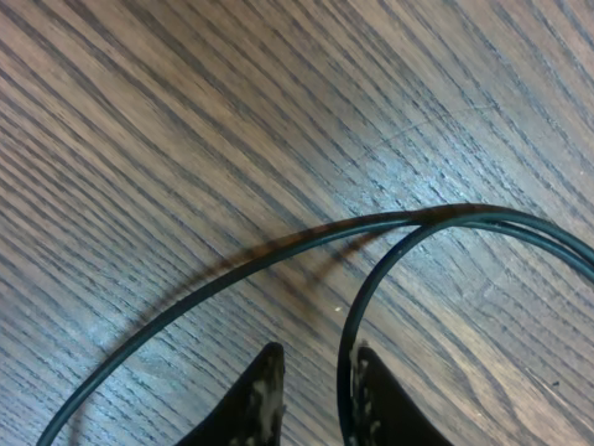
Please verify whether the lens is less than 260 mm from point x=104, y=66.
Yes.

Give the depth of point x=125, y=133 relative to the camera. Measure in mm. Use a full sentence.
Point x=125, y=133 lies at roughly 109 mm from the camera.

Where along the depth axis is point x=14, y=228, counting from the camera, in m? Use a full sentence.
From the lens, point x=14, y=228 is about 0.113 m away.

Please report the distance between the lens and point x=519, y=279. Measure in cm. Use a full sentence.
Point x=519, y=279 has a depth from the camera of 11.9 cm.

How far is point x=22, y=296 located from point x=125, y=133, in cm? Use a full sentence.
As the crow flies, point x=22, y=296 to point x=125, y=133 is 5.4 cm.

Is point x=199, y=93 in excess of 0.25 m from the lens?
No.

